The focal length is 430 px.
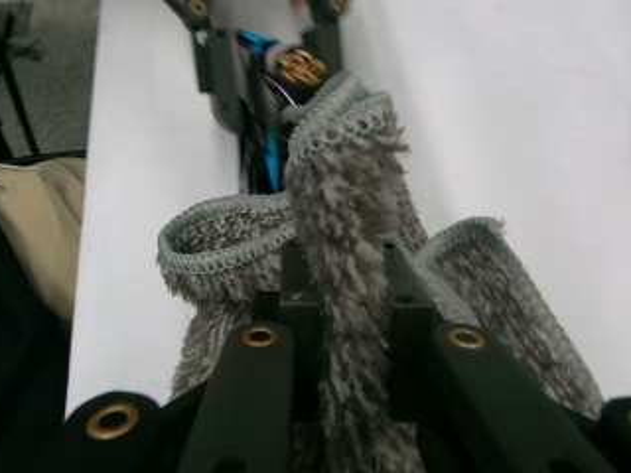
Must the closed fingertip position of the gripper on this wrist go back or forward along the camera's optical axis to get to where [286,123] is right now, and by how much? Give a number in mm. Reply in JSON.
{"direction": "forward", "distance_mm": 47}

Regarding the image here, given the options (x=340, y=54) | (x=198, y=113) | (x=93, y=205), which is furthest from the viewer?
(x=198, y=113)

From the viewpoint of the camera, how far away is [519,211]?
0.22m

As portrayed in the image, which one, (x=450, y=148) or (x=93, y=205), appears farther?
(x=450, y=148)

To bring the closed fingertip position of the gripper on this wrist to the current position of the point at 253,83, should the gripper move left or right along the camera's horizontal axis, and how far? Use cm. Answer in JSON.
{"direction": "left", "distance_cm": 2.7}

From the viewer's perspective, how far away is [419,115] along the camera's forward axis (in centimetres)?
23.8

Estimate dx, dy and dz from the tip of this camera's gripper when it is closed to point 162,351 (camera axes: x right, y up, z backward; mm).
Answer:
(-65, -40, -58)

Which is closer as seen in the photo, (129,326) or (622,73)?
(129,326)

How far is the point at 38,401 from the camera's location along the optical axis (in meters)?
0.23

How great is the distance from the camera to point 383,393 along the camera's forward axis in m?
0.08

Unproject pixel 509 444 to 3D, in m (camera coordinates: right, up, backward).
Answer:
(0.022, -0.023, -0.049)

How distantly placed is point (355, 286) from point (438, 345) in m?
0.02

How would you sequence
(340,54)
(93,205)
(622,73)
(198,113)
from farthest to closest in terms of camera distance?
(622,73), (198,113), (93,205), (340,54)

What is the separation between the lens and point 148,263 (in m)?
0.19

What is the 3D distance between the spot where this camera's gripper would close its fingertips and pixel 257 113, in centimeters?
8.1

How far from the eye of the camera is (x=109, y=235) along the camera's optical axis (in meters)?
0.19

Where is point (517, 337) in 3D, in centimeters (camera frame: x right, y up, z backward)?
(4.8, -2.4, -10.5)

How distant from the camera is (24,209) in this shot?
284 mm

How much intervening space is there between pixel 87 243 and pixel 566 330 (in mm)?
215

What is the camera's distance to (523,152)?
0.23m

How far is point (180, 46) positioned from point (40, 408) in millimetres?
222

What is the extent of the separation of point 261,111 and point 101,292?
0.10 meters

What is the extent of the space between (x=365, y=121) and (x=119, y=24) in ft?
0.75

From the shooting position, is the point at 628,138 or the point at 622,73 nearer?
the point at 628,138

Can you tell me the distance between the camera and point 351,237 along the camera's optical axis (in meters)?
0.08

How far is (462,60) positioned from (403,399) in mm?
239

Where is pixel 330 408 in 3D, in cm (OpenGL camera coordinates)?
(0.2, -3.0, -7.4)
